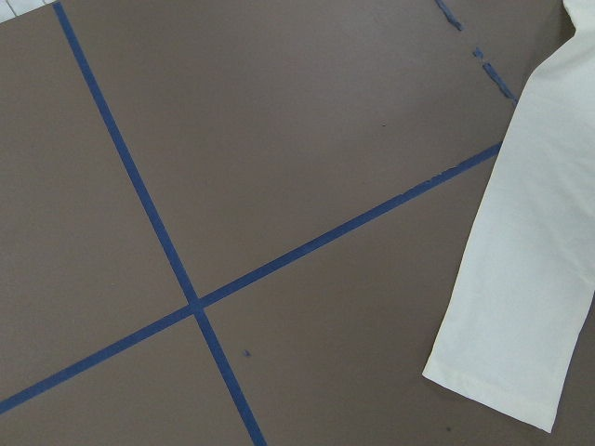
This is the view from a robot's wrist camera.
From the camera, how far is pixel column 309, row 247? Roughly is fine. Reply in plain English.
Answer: Roughly 0.43 m.
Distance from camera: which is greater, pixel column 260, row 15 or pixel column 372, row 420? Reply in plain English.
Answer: It would be pixel column 260, row 15.
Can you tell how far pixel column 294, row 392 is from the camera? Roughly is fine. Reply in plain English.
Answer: About 0.39 m from the camera.
